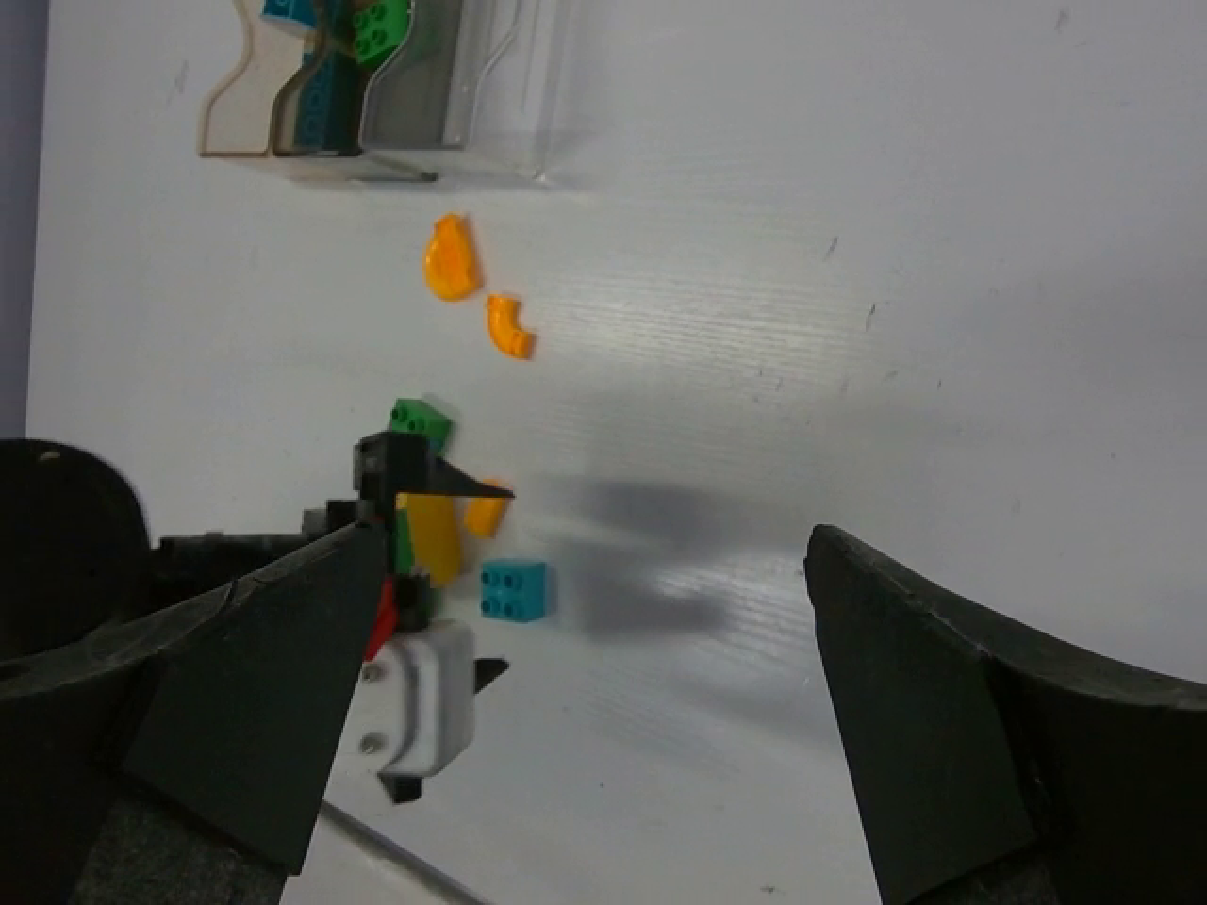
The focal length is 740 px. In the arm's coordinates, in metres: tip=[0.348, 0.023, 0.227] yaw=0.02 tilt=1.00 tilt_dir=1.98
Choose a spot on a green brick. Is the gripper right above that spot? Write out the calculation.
Green brick: at (412, 415)
Where the gripper would land: (856, 494)
Offset right in the picture ~ -0.258 m
Offset up in the picture ~ 0.042 m
Picture right, in the arm's axes = (cos(yaw), sin(yaw)) = (cos(0.02), sin(0.02)) = (1.000, 0.020)
Picture up, in the arm's axes = (-sin(yaw), cos(yaw)) = (-0.020, 1.000)
Move = offset right * picture right + offset up * picture up = -0.258 * (1.000, 0.020) + 0.042 * (-0.020, 1.000) = (-0.259, 0.037) m
Goal = tip + move = (0.348, 0.023) + (-0.259, 0.037) = (0.089, 0.060) m
Length of the move = sqrt((-0.259)**2 + 0.037**2) = 0.262 m
Lined up (within 0.02 m)? 0.262 >= 0.02, so no
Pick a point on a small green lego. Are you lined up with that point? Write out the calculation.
Small green lego: at (380, 29)
Where the gripper would land: (856, 494)
Offset right in the picture ~ -0.276 m
Offset up in the picture ~ 0.282 m
Picture right, in the arm's axes = (cos(yaw), sin(yaw)) = (cos(0.02), sin(0.02)) = (1.000, 0.020)
Picture up, in the arm's axes = (-sin(yaw), cos(yaw)) = (-0.020, 1.000)
Move = offset right * picture right + offset up * picture up = -0.276 * (1.000, 0.020) + 0.282 * (-0.020, 1.000) = (-0.282, 0.276) m
Goal = tip + move = (0.348, 0.023) + (-0.282, 0.276) = (0.066, 0.299) m
Length of the move = sqrt((-0.282)**2 + 0.276**2) = 0.395 m
Lined up (within 0.02 m)? 0.395 >= 0.02, so no
